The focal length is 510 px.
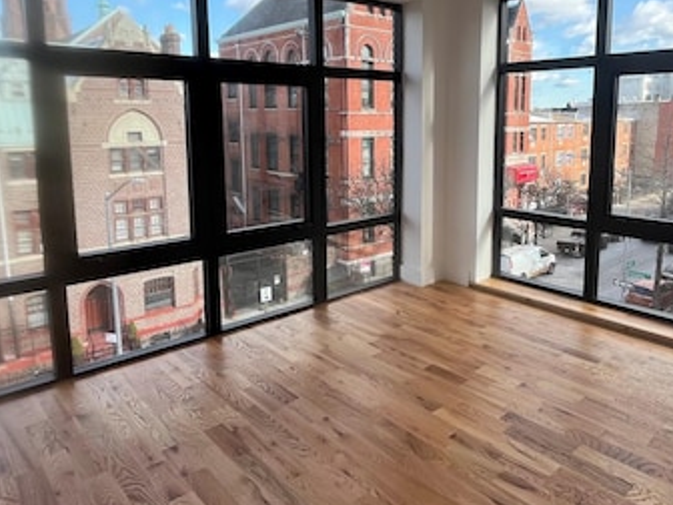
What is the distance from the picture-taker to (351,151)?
4420mm

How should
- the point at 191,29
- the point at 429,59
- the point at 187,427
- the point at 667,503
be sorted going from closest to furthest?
1. the point at 667,503
2. the point at 187,427
3. the point at 191,29
4. the point at 429,59

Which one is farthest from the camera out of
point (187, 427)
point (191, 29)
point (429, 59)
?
point (429, 59)

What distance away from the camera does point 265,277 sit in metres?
4.20

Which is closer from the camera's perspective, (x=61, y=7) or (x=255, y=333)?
(x=61, y=7)

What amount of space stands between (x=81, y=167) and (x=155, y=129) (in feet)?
1.65

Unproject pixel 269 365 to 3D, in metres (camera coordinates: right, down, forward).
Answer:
(-0.40, 0.69, 3.44)

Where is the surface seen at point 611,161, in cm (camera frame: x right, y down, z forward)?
(217, -72, 371)

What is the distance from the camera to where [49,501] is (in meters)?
2.40

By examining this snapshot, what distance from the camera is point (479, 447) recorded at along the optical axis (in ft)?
8.28

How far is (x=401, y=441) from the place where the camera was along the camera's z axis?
261 cm

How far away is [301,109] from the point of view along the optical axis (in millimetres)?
4031

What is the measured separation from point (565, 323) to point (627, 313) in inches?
19.6

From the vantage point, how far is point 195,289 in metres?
3.84

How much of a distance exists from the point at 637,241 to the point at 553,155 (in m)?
0.98

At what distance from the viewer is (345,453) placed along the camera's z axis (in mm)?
2552

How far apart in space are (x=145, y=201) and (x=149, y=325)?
2.79ft

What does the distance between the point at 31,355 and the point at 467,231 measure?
3.43m

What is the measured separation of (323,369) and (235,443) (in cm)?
80

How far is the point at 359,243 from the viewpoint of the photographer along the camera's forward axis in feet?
15.5

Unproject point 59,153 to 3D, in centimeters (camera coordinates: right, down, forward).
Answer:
(-158, -60, 310)

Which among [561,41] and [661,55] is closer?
[661,55]
